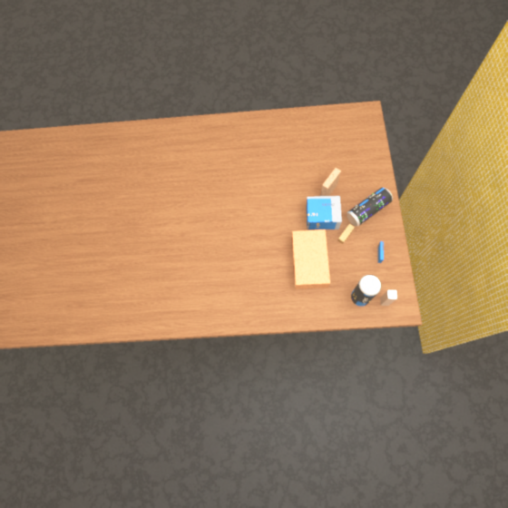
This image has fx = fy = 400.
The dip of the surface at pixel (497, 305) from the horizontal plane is 90 deg.
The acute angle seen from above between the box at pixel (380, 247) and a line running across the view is 84 deg.
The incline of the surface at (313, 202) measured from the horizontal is 0 deg.
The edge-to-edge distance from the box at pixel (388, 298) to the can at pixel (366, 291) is 1.1 inches.
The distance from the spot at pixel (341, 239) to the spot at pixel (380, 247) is 4.3 inches.
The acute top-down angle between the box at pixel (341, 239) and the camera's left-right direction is 52 deg.
